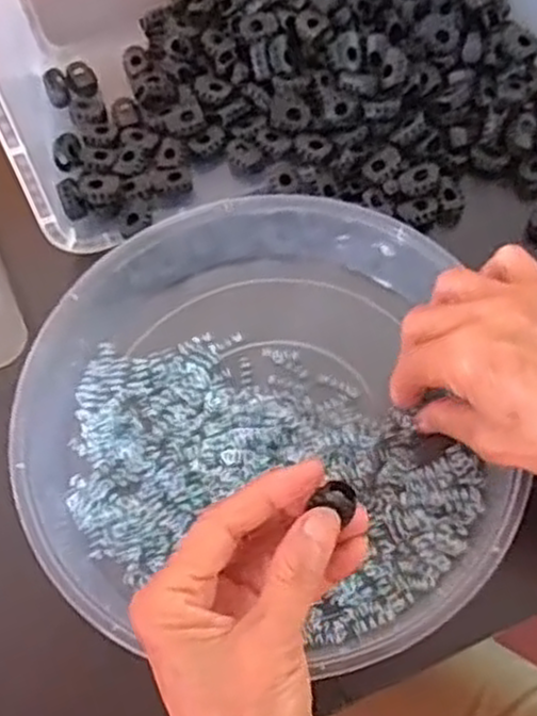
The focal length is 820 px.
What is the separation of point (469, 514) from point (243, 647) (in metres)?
0.15

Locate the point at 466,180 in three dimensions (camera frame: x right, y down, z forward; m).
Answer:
(0.115, -0.101, 0.485)

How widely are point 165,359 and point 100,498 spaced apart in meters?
0.08

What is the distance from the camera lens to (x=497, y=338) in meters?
0.32

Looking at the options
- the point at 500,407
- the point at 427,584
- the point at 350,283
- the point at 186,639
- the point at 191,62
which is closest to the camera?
the point at 186,639

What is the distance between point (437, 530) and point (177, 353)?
160mm

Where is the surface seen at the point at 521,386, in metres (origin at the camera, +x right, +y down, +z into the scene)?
(0.100, 0.012, 0.321)

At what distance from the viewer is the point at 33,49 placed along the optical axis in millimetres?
499

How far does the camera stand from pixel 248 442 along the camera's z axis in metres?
0.39

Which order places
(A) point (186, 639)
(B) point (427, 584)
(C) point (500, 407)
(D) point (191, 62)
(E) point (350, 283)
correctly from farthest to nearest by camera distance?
(D) point (191, 62) → (E) point (350, 283) → (B) point (427, 584) → (C) point (500, 407) → (A) point (186, 639)

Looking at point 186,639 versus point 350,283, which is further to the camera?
point 350,283

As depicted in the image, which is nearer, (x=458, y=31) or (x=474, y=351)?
(x=474, y=351)

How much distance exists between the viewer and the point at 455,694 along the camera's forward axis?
1.617 ft

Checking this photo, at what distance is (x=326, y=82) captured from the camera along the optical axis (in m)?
0.48

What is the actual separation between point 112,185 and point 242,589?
240 millimetres

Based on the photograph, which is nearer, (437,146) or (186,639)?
(186,639)

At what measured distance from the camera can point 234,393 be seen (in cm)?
40.9

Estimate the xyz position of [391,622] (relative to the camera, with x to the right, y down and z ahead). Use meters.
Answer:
(0.055, 0.119, 0.354)

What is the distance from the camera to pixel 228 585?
0.31 meters

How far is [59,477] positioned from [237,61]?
261mm

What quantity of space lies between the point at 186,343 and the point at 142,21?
0.22 meters

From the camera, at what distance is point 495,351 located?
32.3cm

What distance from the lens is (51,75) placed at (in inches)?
19.78
